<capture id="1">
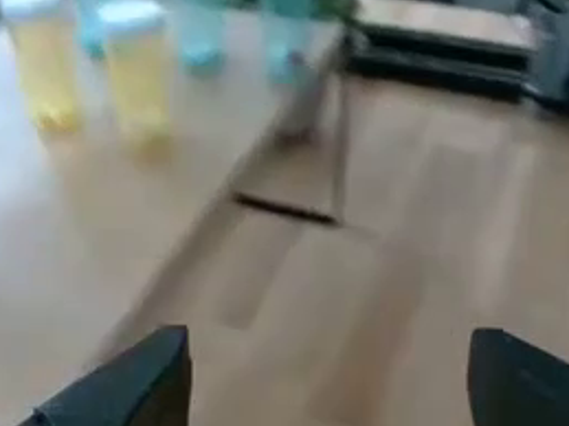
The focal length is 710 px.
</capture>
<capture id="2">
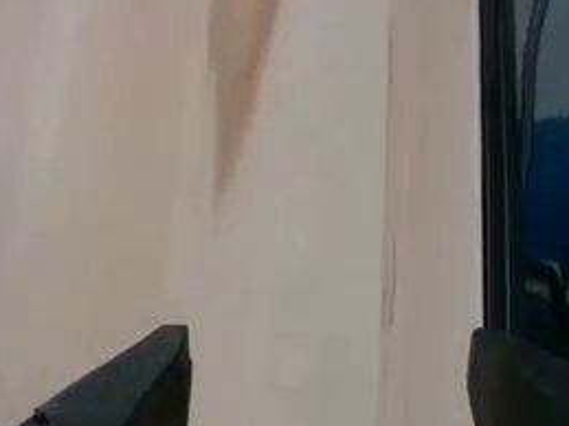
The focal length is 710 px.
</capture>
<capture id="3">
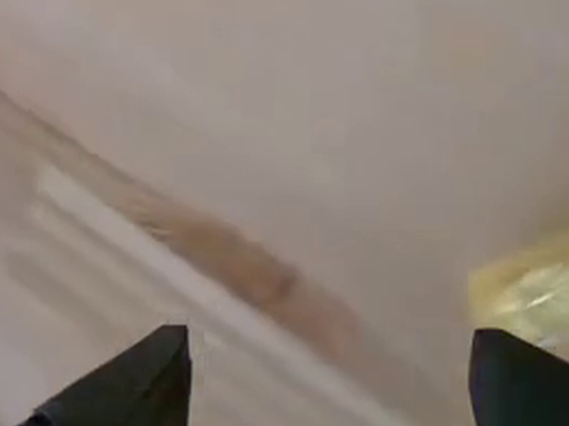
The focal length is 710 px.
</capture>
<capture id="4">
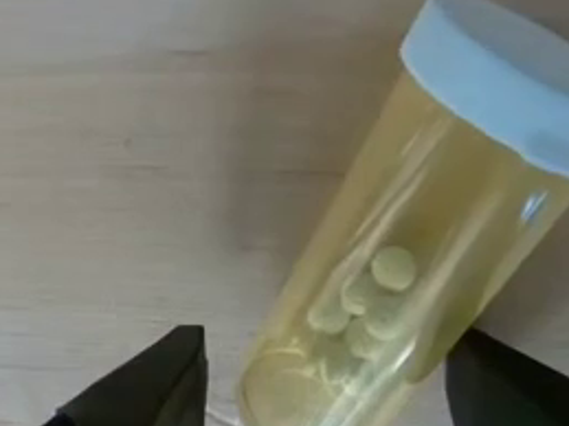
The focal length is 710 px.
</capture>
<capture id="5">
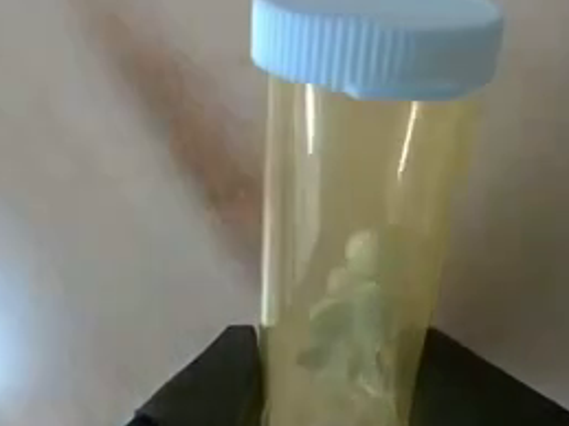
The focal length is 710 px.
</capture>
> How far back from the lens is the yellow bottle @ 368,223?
It's roughly 8.6 centimeters from the lens.
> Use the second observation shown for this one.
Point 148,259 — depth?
The depth is 24.9 centimeters.
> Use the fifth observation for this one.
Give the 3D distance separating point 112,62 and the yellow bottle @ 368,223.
About 7.1 centimeters apart.
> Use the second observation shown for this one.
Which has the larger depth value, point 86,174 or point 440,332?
Point 440,332 is further.
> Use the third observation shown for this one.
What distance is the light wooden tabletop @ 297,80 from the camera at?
That's 17.8 centimeters.
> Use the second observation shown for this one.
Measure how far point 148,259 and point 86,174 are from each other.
Around 3.7 centimeters, point to point.
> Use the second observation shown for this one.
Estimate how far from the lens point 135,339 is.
About 24.0 centimeters from the camera.
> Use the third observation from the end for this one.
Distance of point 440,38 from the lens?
About 16.3 centimeters from the camera.
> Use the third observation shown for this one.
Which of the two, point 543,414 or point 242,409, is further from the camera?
Point 242,409 is farther.
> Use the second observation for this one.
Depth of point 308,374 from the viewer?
Roughly 26.5 centimeters from the viewpoint.
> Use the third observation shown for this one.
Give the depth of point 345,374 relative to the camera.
Its depth is about 17.9 centimeters.
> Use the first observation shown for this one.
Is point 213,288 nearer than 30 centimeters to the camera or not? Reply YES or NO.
NO
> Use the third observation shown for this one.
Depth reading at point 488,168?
Depth: 16.1 centimeters.
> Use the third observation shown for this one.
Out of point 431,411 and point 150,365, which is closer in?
Looks like point 150,365.
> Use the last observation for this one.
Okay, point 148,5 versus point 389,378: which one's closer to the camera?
Going with point 389,378.
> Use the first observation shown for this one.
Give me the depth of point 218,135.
The camera is 32.9 centimeters from point 218,135.
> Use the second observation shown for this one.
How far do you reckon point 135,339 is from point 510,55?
They're about 23.3 centimeters apart.
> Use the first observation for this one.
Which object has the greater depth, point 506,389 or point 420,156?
It's point 420,156.
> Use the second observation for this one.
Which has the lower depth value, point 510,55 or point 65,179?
Point 65,179, by the look of it.
